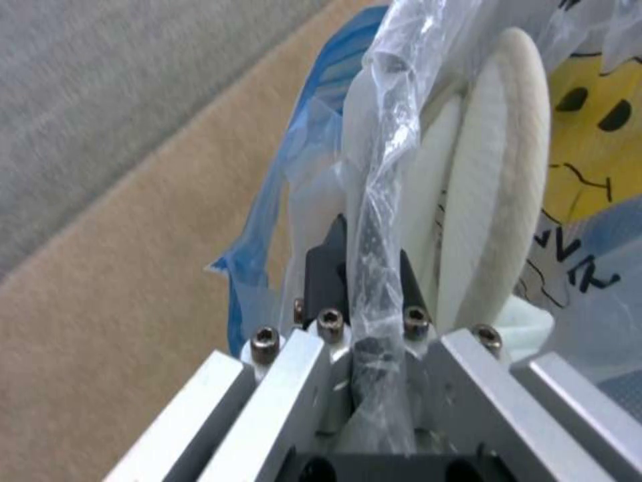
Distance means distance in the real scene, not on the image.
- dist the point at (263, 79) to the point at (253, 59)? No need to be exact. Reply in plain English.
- It comes to 51 mm.
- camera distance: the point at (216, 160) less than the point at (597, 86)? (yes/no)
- no
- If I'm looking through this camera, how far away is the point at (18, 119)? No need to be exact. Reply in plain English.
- Its depth is about 537 mm.
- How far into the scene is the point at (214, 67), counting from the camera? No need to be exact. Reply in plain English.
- 656 mm from the camera.
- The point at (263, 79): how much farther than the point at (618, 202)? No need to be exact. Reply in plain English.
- 465 mm behind.
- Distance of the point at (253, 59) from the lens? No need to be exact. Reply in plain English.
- Depth: 685 mm.
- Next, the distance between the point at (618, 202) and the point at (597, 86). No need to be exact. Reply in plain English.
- Roughly 59 mm.
